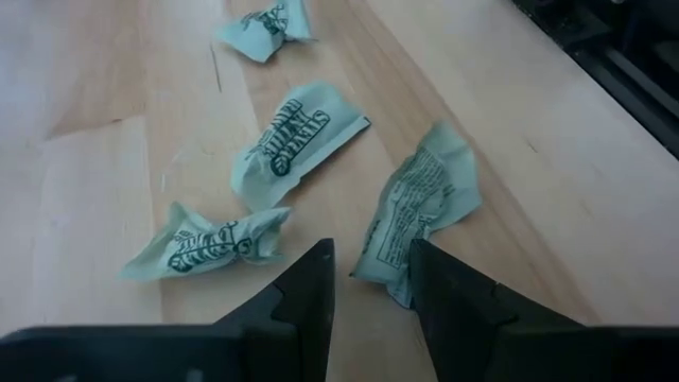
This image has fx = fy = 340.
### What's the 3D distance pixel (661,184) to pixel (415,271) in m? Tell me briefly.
approx 0.097 meters

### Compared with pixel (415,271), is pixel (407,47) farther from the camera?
Yes

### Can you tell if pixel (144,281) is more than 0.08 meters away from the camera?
Yes

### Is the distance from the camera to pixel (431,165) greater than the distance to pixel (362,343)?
Yes

